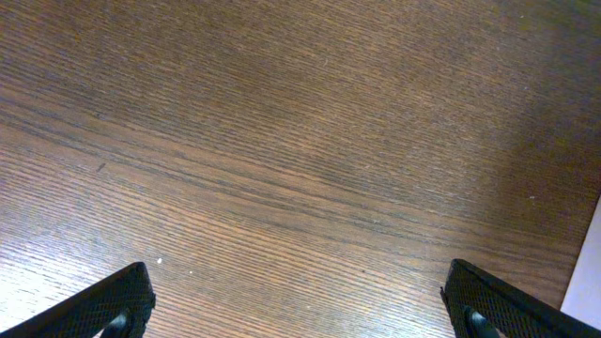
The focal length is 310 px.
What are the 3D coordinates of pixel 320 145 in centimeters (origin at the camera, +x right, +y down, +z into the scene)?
(1.0, -1.3, 16.7)

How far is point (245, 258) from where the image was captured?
16.6 centimetres

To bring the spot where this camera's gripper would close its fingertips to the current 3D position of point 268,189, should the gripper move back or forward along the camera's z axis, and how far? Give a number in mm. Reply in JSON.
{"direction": "forward", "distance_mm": 71}

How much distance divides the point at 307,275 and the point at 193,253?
2.49 inches

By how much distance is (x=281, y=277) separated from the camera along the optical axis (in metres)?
0.167

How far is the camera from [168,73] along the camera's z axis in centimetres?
16.3

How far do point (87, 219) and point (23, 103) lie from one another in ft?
0.230

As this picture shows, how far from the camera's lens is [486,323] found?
0.078 meters

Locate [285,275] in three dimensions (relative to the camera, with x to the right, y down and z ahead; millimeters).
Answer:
(-10, 58, 167)

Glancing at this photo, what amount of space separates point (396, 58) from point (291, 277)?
0.134 m

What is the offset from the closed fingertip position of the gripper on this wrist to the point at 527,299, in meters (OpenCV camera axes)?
(0.051, -0.005, -0.028)

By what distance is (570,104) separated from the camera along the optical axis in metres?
0.173

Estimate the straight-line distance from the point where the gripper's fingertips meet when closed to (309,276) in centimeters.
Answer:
7.7

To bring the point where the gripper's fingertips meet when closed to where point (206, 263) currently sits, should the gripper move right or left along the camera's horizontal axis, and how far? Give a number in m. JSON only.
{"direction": "left", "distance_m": 0.051}

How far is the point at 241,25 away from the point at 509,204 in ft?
0.590

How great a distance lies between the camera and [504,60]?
17.1 centimetres

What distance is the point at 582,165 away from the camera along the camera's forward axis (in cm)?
17.3

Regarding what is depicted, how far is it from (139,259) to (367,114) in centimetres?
14.7

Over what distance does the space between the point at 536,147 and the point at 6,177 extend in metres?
0.292

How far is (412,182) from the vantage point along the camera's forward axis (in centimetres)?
17.0

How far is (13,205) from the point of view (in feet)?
0.527

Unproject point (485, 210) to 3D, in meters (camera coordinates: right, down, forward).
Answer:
(0.103, 0.023, 0.171)
